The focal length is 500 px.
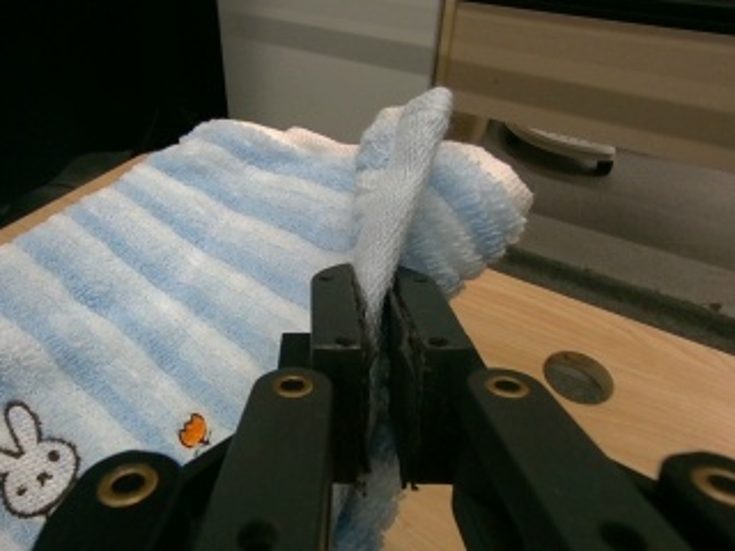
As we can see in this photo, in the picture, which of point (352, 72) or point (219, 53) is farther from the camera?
point (352, 72)

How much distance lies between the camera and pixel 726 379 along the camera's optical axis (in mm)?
390

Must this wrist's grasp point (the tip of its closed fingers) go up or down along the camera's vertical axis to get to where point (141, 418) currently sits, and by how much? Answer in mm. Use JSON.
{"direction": "down", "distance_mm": 28}

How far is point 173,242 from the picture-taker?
161 millimetres

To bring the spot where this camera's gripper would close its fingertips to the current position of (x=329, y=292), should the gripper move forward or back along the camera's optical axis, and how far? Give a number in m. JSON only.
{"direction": "back", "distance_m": 0.020}

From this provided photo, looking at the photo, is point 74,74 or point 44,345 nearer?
point 44,345

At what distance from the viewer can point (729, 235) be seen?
4.982 ft

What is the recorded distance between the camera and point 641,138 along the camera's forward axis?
1.23m

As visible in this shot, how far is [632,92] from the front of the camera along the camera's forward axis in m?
1.19

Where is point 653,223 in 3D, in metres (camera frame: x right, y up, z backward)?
(0.843, 0.154, -1.549)

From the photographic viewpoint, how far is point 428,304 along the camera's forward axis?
9.0 cm

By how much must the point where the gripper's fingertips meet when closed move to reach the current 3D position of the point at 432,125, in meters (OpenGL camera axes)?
(0.017, 0.043, -0.011)

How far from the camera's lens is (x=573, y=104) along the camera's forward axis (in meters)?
1.25

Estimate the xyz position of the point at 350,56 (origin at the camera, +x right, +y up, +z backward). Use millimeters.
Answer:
(-51, 617, -1399)

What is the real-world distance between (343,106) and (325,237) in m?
1.44

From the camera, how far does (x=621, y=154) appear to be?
186.8 cm

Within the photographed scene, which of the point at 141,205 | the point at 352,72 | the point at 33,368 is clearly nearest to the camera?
the point at 33,368

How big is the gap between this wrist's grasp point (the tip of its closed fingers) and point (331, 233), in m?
0.05

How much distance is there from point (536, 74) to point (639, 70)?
21.8cm

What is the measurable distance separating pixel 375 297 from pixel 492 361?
31.4 cm

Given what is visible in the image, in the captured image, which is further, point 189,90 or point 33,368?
point 189,90

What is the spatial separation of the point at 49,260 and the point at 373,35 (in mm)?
1358

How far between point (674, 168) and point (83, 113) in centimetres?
193.1

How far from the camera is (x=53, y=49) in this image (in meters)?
1.25

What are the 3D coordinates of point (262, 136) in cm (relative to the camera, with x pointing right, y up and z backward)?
(-4.0, 5.2, -18.5)

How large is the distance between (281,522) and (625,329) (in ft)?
1.43

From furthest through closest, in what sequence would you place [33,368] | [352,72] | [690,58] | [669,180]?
1. [669,180]
2. [352,72]
3. [690,58]
4. [33,368]
